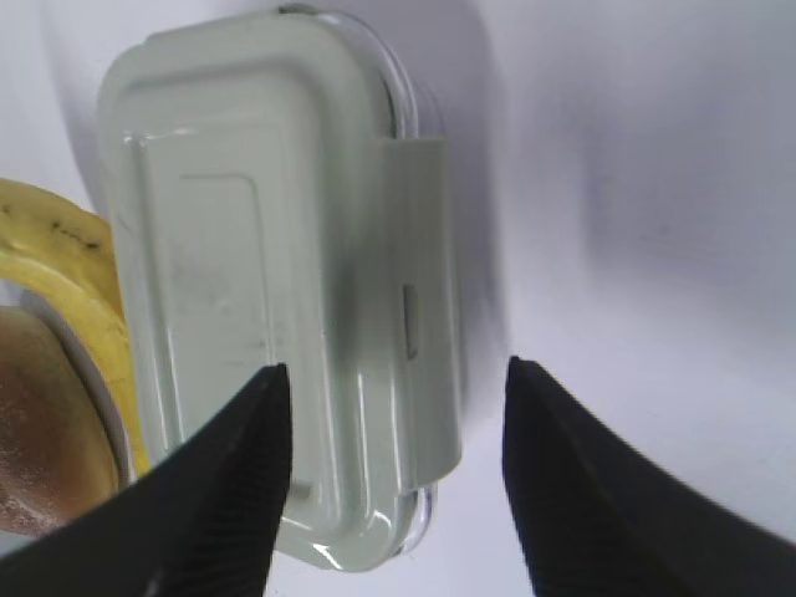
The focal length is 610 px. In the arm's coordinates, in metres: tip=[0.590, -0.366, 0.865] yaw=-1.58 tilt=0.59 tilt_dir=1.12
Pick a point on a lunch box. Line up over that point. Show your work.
Lunch box: at (268, 286)
Where the gripper would land: (520, 318)
Error right in the image ≈ -0.049 m
Error up in the image ≈ 0.016 m
Image right, in the arm's axes = (cos(yaw), sin(yaw)) = (cos(-1.58), sin(-1.58)) = (-0.009, -1.000)
Image up, in the arm's axes = (-sin(yaw), cos(yaw)) = (1.000, -0.009)
Move = error right × image right + error up × image up = -0.049 × (-0.009, -1.000) + 0.016 × (1.000, -0.009) = (0.016, 0.049) m
Target = tip + move = (0.590, -0.366) + (0.016, 0.049) = (0.606, -0.317) m
Length of the move = √(0.016² + 0.049²) = 0.052 m
Lined up already (within 0.02 m)? 0.052 ≥ 0.02, so no
